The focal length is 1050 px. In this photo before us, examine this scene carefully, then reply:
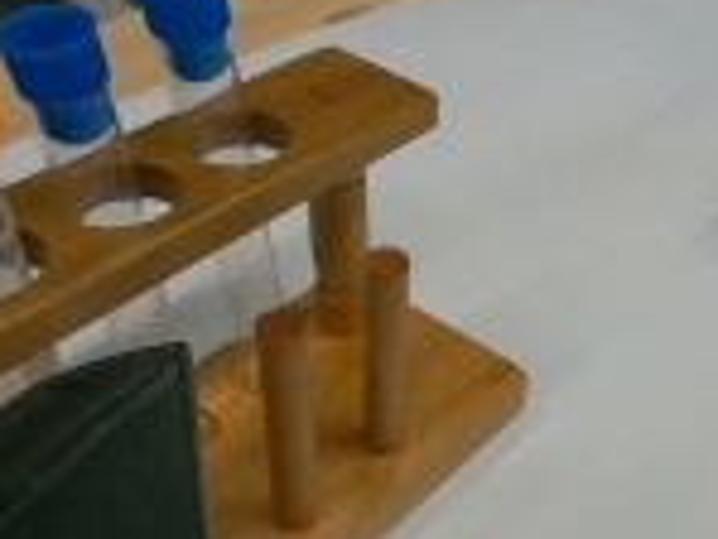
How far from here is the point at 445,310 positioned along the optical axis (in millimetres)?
323

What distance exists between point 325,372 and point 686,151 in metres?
0.192

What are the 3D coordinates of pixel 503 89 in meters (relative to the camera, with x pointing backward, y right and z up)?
(-0.435, 0.060, 0.074)

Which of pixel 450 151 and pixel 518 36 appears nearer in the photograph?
pixel 450 151

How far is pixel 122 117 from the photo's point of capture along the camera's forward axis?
41.1 cm

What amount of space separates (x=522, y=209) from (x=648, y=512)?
0.138 metres

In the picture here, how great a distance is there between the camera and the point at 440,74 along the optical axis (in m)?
0.444

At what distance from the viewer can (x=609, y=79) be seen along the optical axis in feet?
1.447

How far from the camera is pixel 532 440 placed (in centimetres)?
28.0

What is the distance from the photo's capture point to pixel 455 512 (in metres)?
0.261

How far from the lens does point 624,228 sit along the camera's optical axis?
0.357 metres

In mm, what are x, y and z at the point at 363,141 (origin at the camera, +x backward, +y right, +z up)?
(-241, 2, 28)

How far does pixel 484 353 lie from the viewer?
0.935ft

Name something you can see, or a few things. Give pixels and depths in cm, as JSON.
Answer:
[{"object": "wooden rack", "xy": [291, 430], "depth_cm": 22.2}]

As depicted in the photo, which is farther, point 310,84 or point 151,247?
point 310,84

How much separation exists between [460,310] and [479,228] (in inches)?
1.77

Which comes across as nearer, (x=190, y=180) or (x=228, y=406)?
(x=190, y=180)

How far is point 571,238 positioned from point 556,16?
173 millimetres
